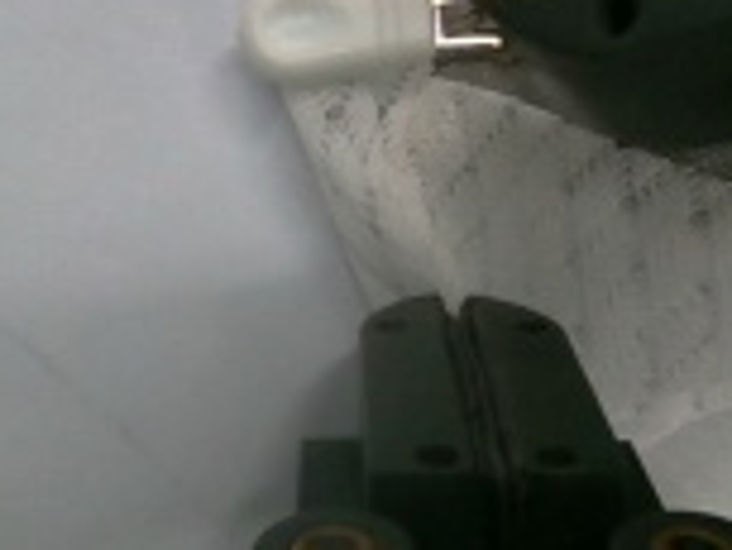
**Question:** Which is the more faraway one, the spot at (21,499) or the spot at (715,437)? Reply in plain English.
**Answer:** Measured from the camera, the farther of the spot at (21,499) and the spot at (715,437) is the spot at (715,437).

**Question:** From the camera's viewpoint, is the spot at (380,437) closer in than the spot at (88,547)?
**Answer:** yep

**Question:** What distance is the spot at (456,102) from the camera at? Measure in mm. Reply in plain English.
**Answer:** The depth of the spot at (456,102) is 107 millimeters.

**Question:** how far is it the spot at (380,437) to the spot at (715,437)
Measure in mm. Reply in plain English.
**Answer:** In the real scene, the spot at (380,437) and the spot at (715,437) are separated by 62 millimeters, point to point.

